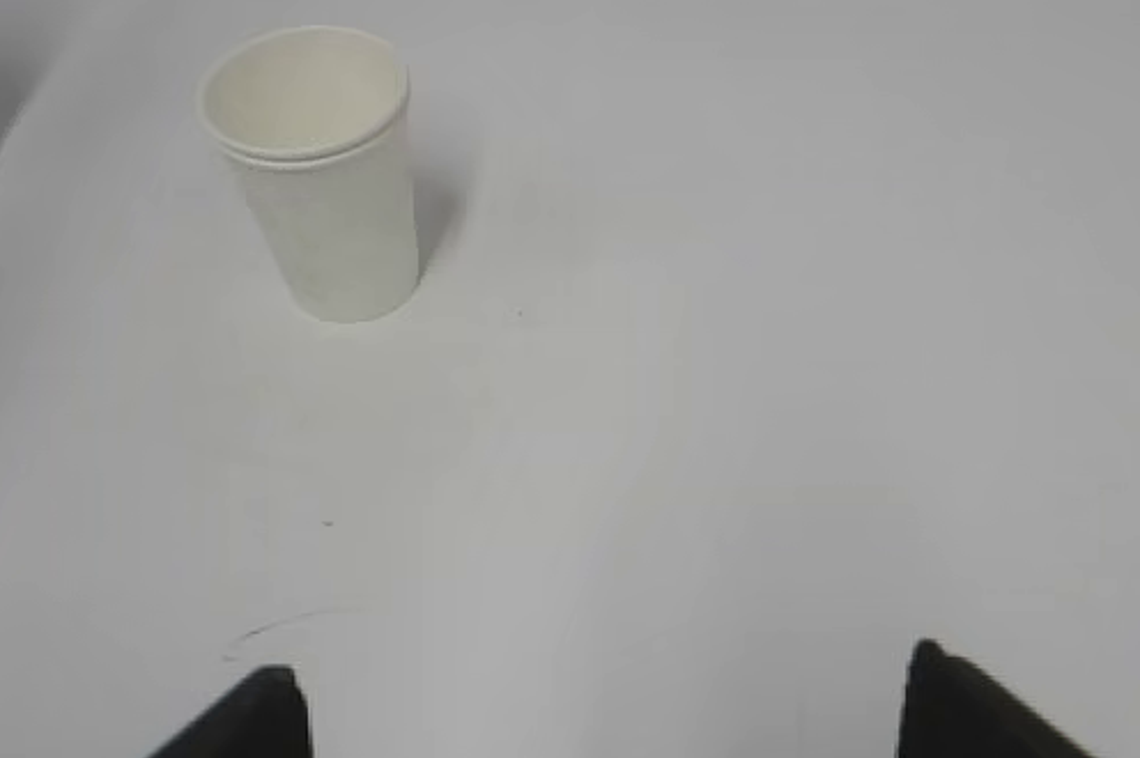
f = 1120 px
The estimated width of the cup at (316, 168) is 6 centimetres.
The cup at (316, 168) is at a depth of 37 centimetres.
